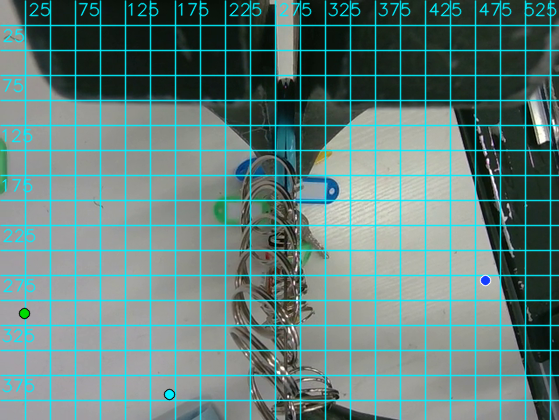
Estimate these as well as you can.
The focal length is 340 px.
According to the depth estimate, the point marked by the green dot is 11 in from the camera.
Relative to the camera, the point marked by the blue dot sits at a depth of 12 in.
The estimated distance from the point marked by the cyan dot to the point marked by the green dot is 6 in.
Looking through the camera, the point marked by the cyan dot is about 12 in away.
